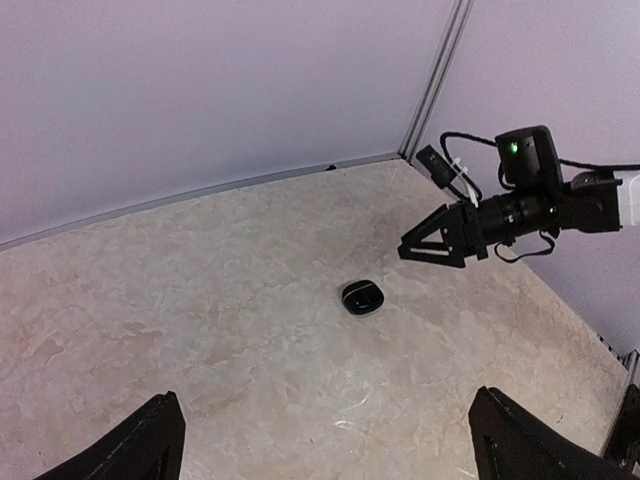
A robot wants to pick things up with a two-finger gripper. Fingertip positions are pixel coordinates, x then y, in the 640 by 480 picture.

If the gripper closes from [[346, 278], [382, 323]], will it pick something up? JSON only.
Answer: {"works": true}

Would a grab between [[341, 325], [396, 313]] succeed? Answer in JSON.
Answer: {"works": false, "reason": "misses"}

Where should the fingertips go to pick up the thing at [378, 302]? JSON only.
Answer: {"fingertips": [[332, 306], [387, 296]]}

